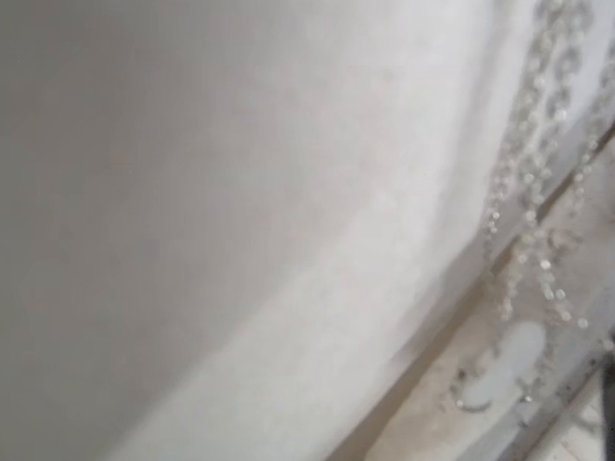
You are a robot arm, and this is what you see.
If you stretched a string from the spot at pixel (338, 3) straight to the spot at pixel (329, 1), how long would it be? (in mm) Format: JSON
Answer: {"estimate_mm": 1}
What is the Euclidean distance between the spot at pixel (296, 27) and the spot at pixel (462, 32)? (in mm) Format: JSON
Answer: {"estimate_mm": 20}
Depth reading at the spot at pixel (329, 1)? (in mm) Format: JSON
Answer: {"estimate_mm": 39}
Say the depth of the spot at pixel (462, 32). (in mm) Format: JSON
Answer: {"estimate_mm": 51}
